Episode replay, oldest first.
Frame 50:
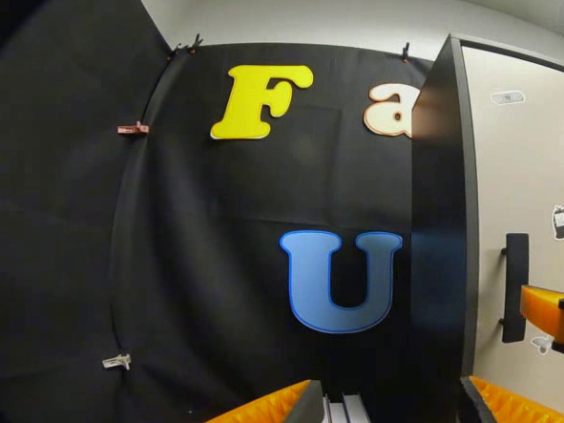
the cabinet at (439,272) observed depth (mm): 425
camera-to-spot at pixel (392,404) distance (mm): 660
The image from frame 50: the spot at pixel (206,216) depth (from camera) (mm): 847
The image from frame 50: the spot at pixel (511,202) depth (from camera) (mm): 308
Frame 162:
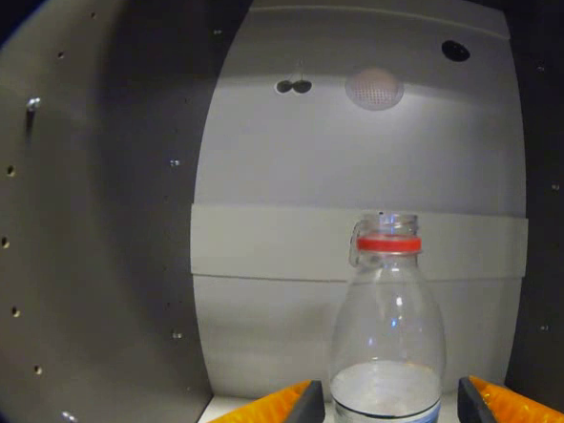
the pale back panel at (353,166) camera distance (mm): 288
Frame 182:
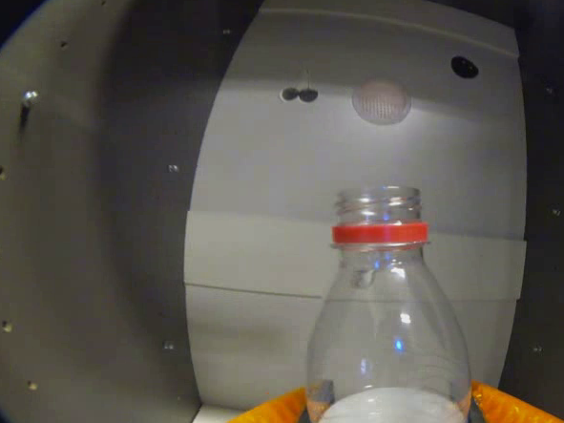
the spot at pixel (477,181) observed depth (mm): 268
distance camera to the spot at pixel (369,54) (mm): 302
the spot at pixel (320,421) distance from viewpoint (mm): 82
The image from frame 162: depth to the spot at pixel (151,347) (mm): 208
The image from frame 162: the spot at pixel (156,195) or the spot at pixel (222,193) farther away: spot at pixel (222,193)
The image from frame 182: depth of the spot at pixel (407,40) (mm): 301
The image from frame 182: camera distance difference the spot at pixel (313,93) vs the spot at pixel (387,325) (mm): 223
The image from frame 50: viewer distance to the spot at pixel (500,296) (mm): 289
